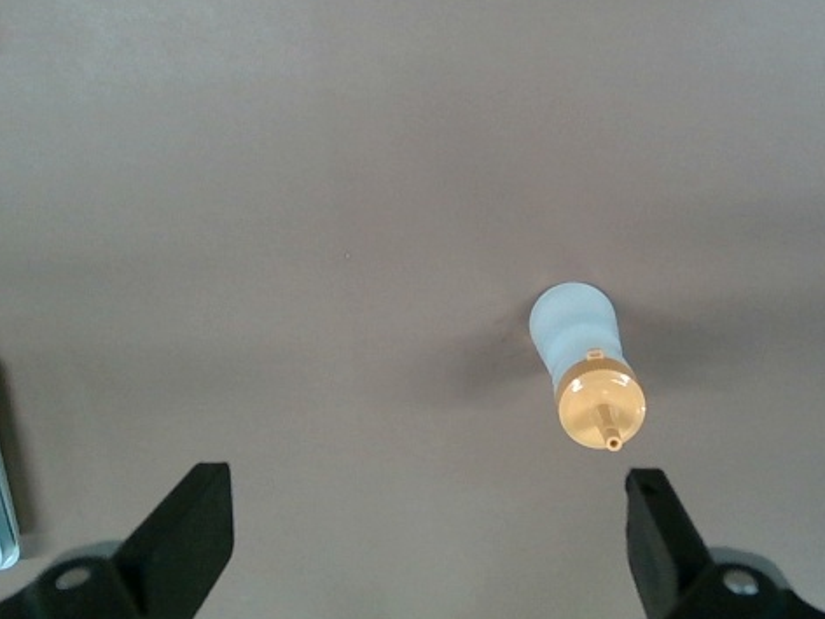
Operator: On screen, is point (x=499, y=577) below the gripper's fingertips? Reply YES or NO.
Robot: YES
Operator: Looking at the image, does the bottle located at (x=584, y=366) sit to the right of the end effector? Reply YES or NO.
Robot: YES
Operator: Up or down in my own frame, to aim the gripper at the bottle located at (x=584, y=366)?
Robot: down
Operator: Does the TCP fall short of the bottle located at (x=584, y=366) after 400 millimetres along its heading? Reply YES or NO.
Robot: NO
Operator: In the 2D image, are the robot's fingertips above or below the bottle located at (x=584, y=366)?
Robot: below
